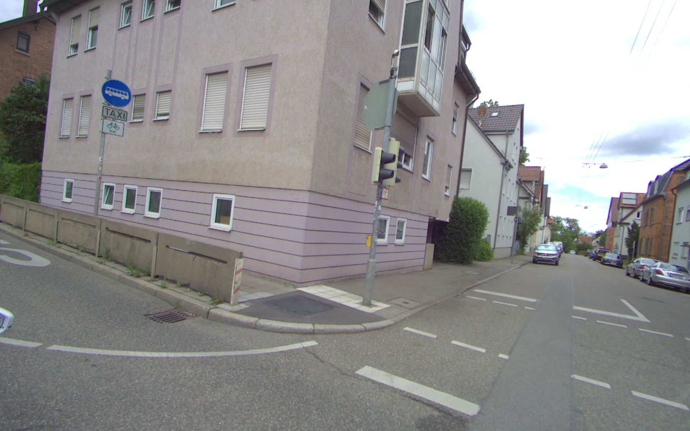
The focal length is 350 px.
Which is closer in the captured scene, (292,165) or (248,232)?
(292,165)

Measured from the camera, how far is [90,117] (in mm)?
11748

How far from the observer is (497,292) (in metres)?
10.3

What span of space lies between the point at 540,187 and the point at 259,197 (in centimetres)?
5657

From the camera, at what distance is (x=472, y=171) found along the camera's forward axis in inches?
981

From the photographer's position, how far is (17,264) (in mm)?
6557

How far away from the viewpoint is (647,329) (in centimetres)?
744

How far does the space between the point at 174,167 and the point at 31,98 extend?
14.4 m

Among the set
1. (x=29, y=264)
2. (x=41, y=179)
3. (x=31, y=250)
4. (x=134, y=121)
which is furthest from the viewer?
(x=41, y=179)

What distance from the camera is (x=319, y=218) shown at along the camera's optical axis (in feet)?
23.5

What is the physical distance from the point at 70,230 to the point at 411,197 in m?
8.90

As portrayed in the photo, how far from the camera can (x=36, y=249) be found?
320 inches

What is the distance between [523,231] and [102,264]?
42251 mm

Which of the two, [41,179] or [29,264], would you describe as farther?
[41,179]

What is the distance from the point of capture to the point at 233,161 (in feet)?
26.3

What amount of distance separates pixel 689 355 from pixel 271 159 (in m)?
8.12

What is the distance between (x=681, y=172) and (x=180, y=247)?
155 ft

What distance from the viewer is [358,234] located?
8.61 m

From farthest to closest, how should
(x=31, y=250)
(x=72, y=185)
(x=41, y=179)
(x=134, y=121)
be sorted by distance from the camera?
(x=41, y=179) → (x=72, y=185) → (x=134, y=121) → (x=31, y=250)

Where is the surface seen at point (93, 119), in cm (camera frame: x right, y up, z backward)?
(-828, 333, -1161)

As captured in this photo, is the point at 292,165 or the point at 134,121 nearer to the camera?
the point at 292,165

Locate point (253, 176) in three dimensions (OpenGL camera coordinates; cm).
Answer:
(-202, 102, -765)

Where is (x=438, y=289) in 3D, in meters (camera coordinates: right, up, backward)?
(2.44, -1.64, -9.43)
